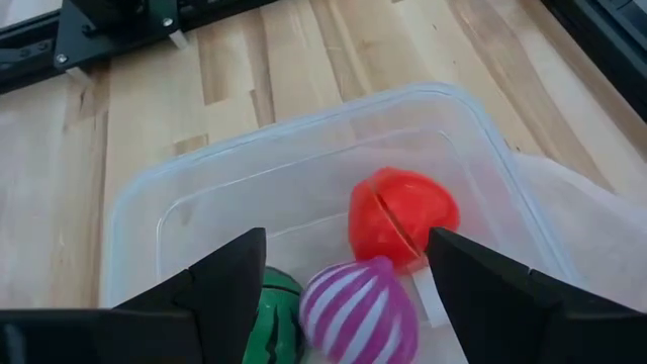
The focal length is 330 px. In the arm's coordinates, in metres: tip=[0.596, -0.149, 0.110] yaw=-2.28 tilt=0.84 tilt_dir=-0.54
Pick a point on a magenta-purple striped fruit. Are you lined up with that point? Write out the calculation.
Magenta-purple striped fruit: pixel (358, 319)
Where the gripper would land, going straight down: (363, 270)
Gap right in the picture: about -0.002 m
Gap up in the picture: about -0.020 m
Picture right, in the arm's axes = (cos(yaw), sin(yaw)) = (cos(-2.28), sin(-2.28)) = (-0.651, -0.759)
Picture up, in the arm's axes = (-sin(yaw), cos(yaw)) = (0.759, -0.651)
Move = gap right * picture right + gap up * picture up = -0.002 * (-0.651, -0.759) + (-0.020) * (0.759, -0.651) = (-0.014, 0.015) m
Goal = tip + move = (0.596, -0.149) + (-0.014, 0.015) = (0.582, -0.134) m
Length of the move = sqrt((-0.014)^2 + 0.015^2) = 0.021 m
Lined up (within 0.02 m)? 0.021 >= 0.02, so no
